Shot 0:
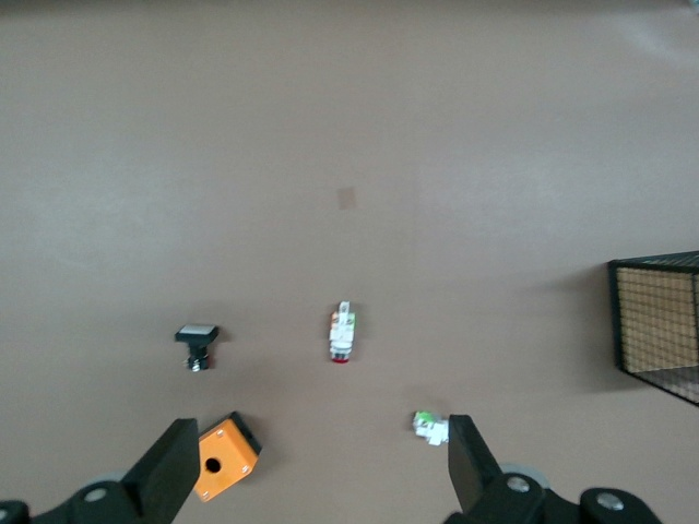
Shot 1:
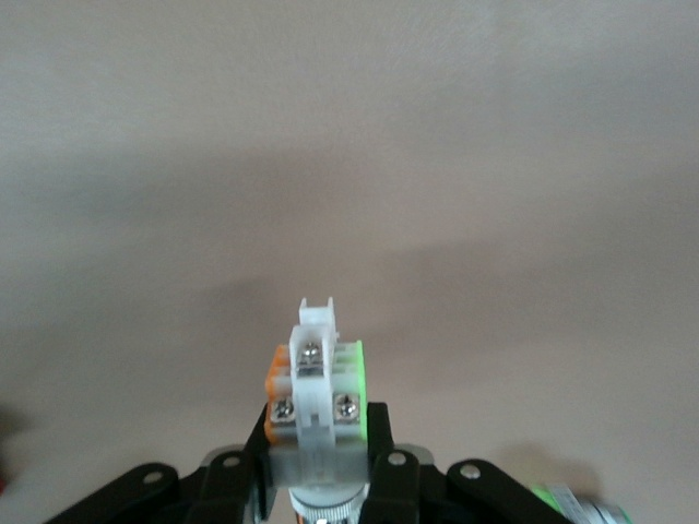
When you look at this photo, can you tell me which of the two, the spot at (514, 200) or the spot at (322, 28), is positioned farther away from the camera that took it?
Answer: spot at (514, 200)
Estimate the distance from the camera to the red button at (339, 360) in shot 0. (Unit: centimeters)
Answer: 57.8
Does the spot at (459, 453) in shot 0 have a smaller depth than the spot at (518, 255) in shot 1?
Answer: Yes.
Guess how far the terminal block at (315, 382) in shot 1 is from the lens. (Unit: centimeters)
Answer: 11.9
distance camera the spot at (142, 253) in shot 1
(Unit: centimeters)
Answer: 19.6
